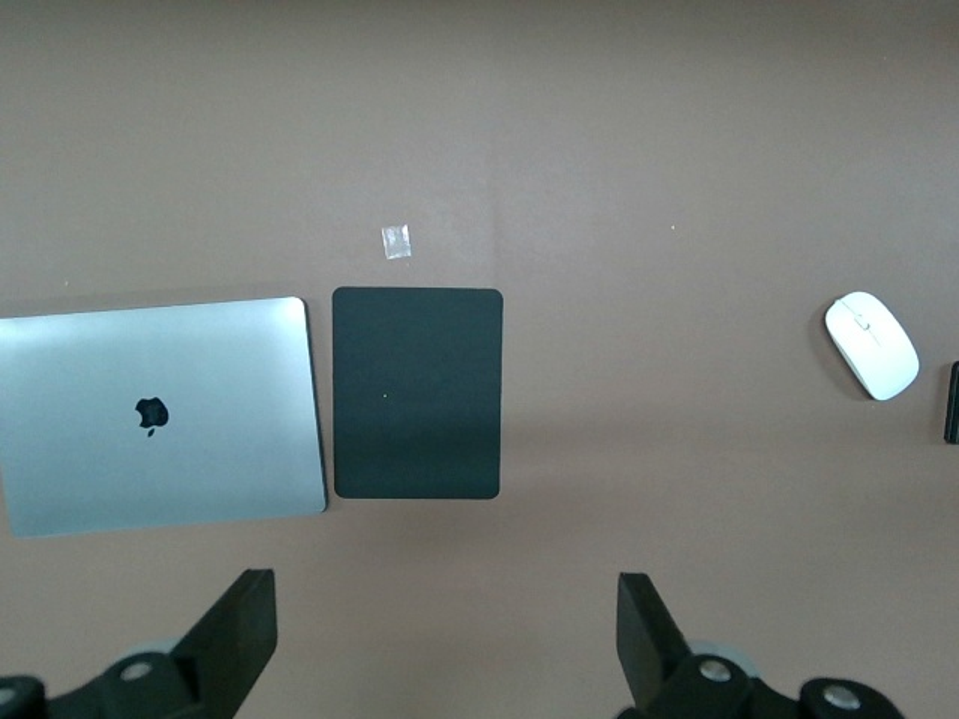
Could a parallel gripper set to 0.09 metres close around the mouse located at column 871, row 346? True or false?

true

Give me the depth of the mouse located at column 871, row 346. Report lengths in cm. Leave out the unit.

55.7

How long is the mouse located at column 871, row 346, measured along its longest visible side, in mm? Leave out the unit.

114

